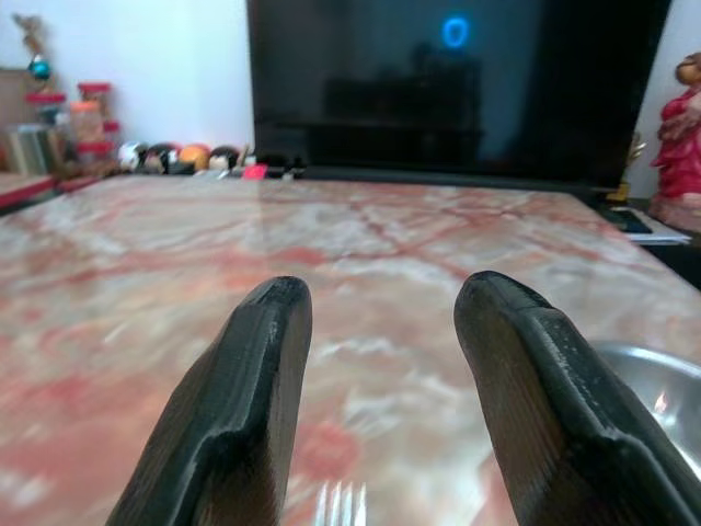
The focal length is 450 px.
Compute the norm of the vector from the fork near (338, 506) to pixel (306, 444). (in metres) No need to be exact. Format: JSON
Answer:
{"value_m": 0.05}
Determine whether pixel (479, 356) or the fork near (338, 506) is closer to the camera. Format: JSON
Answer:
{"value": "pixel (479, 356)"}
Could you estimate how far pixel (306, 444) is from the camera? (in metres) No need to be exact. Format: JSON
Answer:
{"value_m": 0.26}
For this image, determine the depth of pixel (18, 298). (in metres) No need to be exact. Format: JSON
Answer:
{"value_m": 0.42}
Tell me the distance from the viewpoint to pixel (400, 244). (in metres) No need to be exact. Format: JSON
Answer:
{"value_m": 0.55}
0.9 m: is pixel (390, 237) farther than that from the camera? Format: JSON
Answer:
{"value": false}
